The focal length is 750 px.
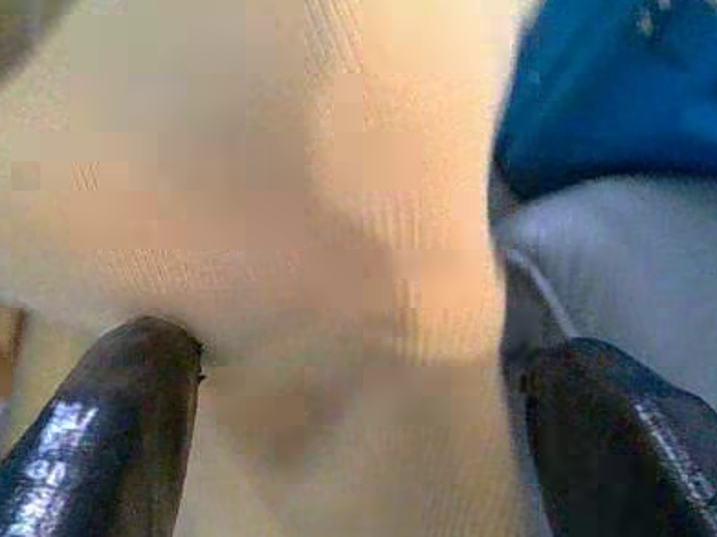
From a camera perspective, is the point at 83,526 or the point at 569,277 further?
the point at 569,277

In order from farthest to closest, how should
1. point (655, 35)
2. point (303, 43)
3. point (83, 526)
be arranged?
point (655, 35) > point (303, 43) > point (83, 526)

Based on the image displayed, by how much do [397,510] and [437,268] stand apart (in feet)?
0.102

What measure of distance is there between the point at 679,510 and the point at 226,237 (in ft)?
0.185

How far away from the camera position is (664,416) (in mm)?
73

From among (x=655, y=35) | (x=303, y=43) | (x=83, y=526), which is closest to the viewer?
(x=83, y=526)

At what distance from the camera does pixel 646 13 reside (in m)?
0.383

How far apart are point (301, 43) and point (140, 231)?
0.107 feet

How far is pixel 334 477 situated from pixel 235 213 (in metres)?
0.036

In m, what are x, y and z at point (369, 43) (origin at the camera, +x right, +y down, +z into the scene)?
(0.001, -0.023, 0.080)

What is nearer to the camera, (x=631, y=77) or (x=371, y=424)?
(x=371, y=424)

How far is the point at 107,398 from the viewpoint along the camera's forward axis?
70 mm

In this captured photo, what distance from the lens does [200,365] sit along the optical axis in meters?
0.096

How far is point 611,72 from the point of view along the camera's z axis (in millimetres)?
406

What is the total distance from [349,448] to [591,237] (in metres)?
0.346

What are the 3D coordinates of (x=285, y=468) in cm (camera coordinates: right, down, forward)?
(-1.0, 2.7, 9.9)

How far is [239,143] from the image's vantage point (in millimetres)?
87

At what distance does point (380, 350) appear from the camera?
8.8 cm

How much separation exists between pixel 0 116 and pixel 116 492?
0.062 meters

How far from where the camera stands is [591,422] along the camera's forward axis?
0.262 feet

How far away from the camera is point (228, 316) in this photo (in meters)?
0.094

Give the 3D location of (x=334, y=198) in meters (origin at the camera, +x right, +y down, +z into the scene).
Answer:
(-0.003, -0.008, 0.084)

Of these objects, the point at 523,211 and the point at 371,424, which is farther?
the point at 523,211
